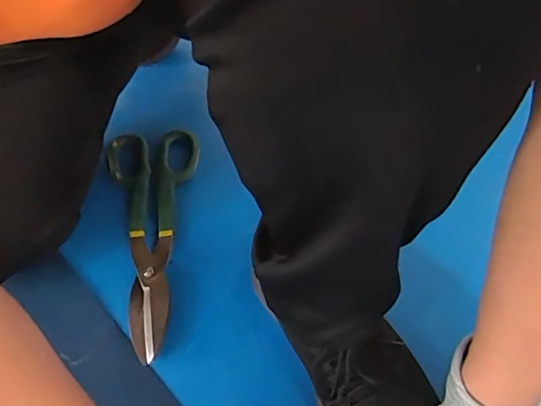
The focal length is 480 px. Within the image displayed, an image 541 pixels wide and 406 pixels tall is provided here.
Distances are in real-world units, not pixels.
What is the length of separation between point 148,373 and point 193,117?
0.392m

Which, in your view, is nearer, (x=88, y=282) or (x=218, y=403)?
(x=218, y=403)

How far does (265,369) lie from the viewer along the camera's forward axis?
483 millimetres

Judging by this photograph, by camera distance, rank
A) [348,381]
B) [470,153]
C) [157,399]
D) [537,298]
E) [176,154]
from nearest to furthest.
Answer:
[470,153] → [537,298] → [348,381] → [157,399] → [176,154]

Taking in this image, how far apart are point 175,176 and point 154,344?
0.686 feet

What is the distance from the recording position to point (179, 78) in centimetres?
73.1

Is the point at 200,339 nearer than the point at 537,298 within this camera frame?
No

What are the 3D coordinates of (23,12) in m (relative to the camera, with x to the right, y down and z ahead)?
(-0.091, -0.070, 0.178)

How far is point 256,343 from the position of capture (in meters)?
0.498

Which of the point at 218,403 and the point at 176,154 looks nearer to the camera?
the point at 218,403

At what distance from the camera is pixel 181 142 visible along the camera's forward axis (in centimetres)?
62.4

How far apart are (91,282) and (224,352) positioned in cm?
16.6

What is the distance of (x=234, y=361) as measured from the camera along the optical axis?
1.598 ft

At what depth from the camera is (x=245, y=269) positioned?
0.541m

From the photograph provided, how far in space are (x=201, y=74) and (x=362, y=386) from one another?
1.686 ft

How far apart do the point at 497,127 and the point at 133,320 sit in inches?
15.67

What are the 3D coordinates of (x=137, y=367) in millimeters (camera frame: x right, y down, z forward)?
(-131, 162, 477)

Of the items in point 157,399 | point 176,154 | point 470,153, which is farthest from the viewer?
point 176,154

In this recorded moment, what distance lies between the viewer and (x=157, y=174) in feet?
1.951

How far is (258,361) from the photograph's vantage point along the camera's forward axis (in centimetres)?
48.8

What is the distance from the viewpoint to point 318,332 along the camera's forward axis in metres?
0.361

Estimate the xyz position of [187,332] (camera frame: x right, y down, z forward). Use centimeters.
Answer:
(-8.6, 13.4, 50.1)
